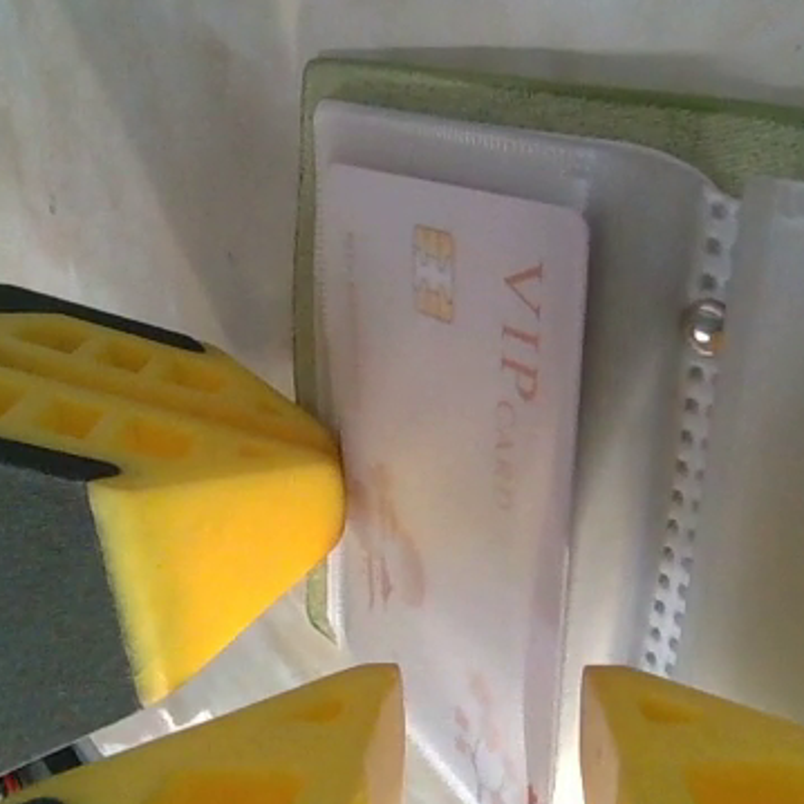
Query: I want to touch the white VIP card at pixel column 466, row 413. How should I move, in my own frame?
Result: In gripper coordinates, the offset from the fingertips to the white VIP card at pixel column 466, row 413 is 0.3 centimeters left, 2.1 centimeters up and 2.8 centimeters forward.
